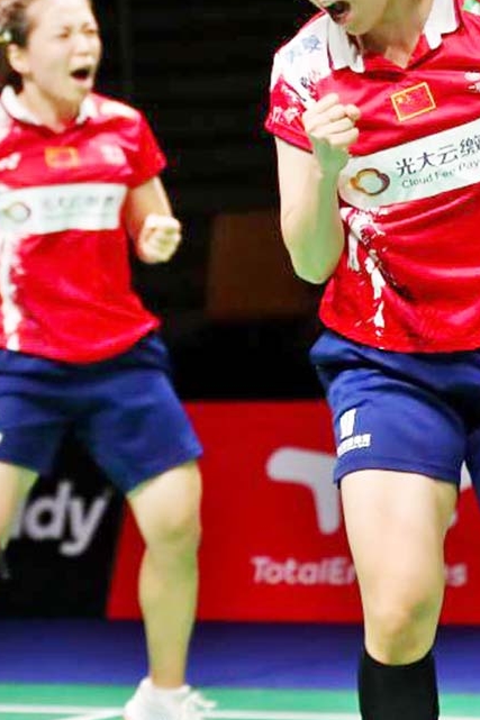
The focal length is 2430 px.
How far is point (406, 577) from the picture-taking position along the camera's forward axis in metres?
3.75

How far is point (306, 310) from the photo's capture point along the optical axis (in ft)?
32.2

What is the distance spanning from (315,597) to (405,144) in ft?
15.5

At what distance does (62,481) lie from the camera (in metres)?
8.83

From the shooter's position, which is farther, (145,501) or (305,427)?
(305,427)

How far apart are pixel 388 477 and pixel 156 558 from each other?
2064 mm

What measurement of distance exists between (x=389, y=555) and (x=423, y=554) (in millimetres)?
52

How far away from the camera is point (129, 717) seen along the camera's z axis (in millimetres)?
5881

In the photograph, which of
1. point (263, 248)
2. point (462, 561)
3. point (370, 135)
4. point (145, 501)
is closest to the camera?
point (370, 135)

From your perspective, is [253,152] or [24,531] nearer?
[24,531]

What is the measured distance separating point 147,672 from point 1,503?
2.05 metres

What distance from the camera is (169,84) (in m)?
11.8

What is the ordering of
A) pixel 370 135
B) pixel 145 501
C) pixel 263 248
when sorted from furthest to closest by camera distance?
pixel 263 248 → pixel 145 501 → pixel 370 135

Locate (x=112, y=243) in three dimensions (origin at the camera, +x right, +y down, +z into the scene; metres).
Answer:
(-0.31, -0.28, 5.84)

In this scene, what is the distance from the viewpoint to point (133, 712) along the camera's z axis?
5.88 meters

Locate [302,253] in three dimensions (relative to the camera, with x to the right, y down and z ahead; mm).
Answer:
(98, -166, 3783)

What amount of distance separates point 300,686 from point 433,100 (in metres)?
3.63

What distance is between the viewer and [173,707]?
582 cm

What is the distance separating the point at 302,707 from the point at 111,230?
66.0 inches

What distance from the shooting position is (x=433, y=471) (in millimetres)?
3811

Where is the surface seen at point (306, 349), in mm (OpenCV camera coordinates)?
(255, -39, 9356)

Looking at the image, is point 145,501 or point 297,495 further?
point 297,495

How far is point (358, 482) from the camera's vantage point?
3.82m
